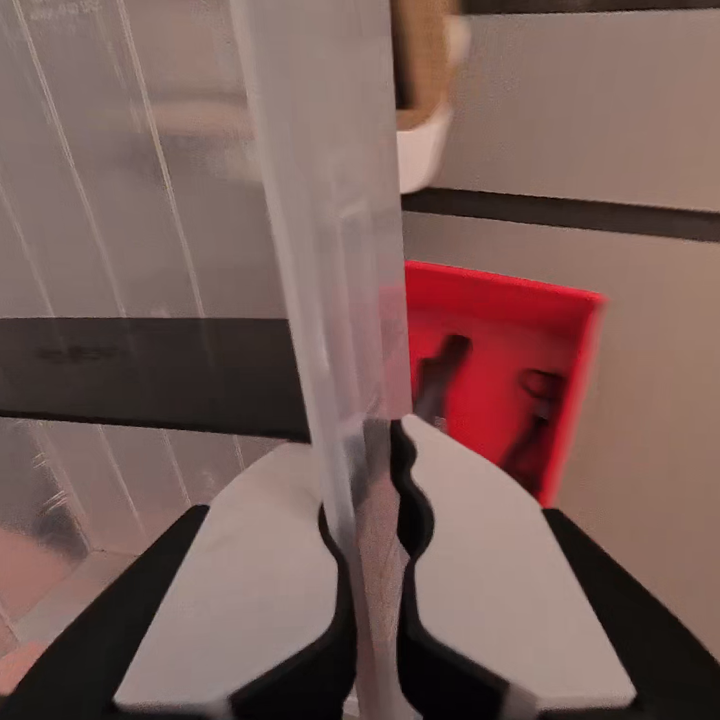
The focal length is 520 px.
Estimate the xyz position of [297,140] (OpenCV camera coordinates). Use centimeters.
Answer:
(-0.9, -3.2, 8.6)

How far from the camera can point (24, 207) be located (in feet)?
0.660

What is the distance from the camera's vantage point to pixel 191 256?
18.7 centimetres

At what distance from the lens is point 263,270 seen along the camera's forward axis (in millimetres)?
181

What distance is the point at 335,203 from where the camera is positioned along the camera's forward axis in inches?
3.96

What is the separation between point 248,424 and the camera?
0.374ft

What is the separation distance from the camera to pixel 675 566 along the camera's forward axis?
400 mm

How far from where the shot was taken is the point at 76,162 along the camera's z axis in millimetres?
188

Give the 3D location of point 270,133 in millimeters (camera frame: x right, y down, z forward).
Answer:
(-12, -29, 78)

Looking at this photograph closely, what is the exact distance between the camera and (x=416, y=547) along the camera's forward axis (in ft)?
0.316

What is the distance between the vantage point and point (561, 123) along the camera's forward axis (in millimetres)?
497

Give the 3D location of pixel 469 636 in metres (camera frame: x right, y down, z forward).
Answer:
(0.015, 0.038, 0.065)
